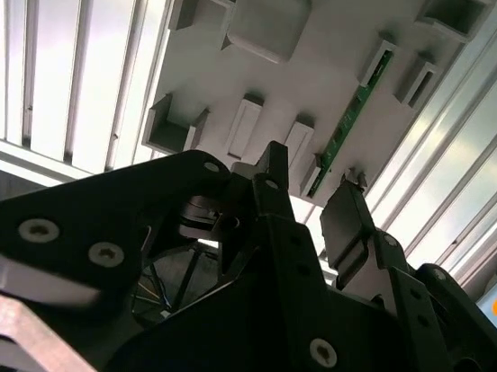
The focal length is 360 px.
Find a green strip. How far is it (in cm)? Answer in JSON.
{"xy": [358, 100], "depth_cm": 28.1}
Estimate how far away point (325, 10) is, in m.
0.263
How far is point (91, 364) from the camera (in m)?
0.060
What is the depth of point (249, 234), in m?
0.101
